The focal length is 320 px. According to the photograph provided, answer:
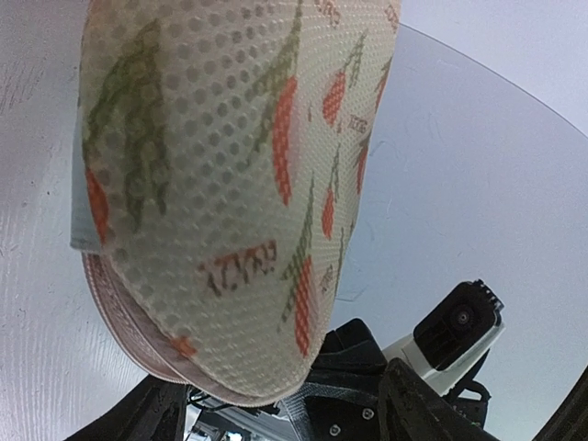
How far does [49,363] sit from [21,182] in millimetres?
114

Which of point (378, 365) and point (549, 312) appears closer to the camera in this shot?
point (378, 365)

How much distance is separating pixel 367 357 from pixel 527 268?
657 millimetres

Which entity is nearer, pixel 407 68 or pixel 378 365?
pixel 378 365

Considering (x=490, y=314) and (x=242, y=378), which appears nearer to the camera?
(x=242, y=378)

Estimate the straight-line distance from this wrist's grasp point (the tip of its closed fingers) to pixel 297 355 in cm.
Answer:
1.7

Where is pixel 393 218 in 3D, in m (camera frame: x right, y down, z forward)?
(0.223, 0.005, 0.630)

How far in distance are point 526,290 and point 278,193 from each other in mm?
780

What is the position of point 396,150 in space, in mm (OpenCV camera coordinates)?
(229, -137, 620)

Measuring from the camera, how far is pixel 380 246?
0.639 metres

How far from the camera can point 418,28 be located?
0.571 m

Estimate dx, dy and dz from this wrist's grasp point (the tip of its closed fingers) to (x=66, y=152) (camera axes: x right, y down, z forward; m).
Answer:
(-0.084, -0.077, 0.007)

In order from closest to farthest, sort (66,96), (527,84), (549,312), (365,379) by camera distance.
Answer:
(66,96) → (365,379) → (527,84) → (549,312)

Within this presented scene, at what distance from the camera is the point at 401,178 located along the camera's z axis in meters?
0.623

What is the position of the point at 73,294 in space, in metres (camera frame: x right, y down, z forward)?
(-0.112, 0.042, 0.137)

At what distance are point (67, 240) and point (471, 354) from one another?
0.224 m

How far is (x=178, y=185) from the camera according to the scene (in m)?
0.050

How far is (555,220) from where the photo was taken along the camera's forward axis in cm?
55.4

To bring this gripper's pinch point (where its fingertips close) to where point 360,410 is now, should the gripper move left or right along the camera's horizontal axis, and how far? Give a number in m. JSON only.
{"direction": "right", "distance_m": 0.041}

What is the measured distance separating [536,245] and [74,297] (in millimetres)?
814

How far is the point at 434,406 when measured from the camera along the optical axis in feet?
0.205

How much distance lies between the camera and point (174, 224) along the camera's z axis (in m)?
0.050

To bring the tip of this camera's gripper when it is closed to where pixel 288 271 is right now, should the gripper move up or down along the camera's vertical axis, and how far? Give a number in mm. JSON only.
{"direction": "up", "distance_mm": 39}

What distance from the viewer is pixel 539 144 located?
55.2cm

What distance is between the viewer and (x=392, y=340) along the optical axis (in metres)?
0.645

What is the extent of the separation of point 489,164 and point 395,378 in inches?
26.17

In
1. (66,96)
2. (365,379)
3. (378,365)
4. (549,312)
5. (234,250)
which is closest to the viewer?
(234,250)
